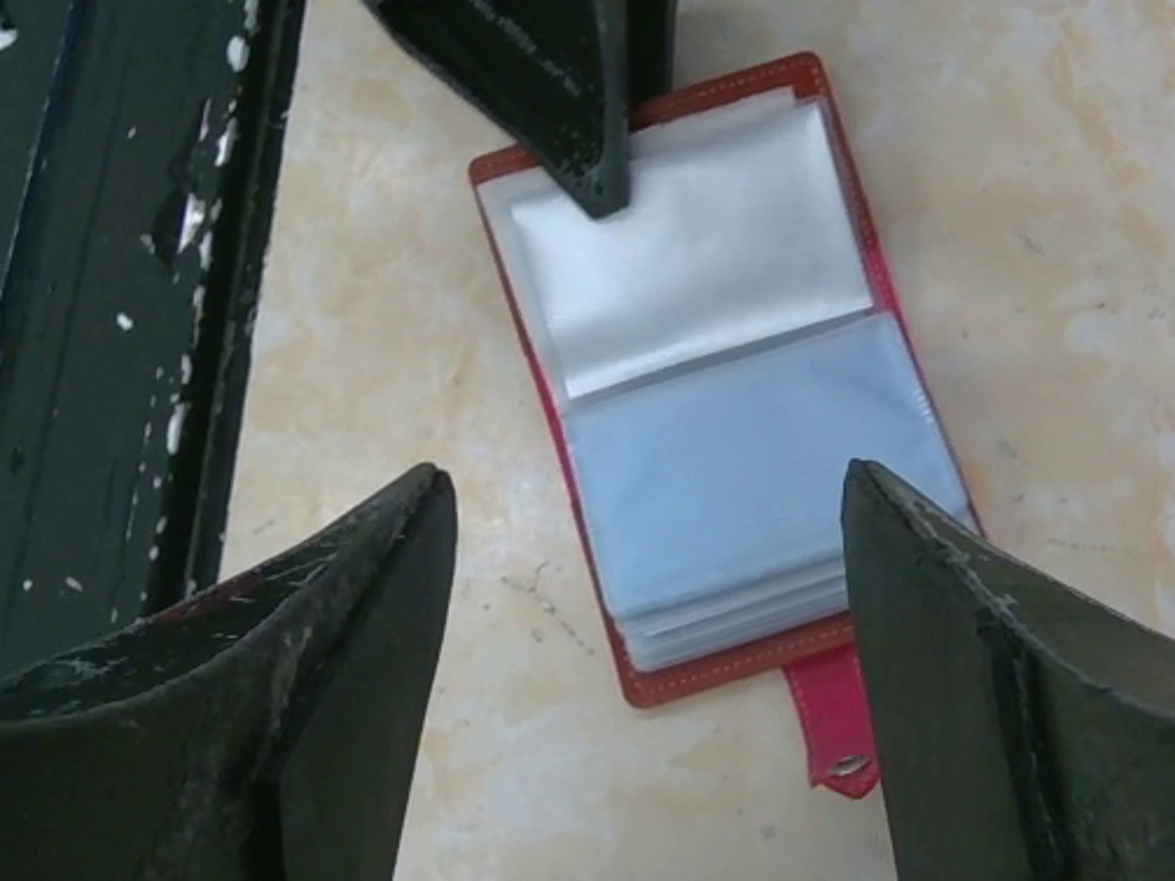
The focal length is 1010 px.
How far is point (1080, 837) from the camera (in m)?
0.067
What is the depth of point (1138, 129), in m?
0.300
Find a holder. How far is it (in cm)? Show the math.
Location: (713, 368)
Opposite edges: (649, 108), (814, 651)
Apparent size = √((814 - 649)² + (651 - 108)²) = 568 px
Actual size ≈ 15.2 cm
Distance = focal length × actual size / apparent size = 1010 × 15.2 / 568 = 27.0 cm
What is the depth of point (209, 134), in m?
0.323
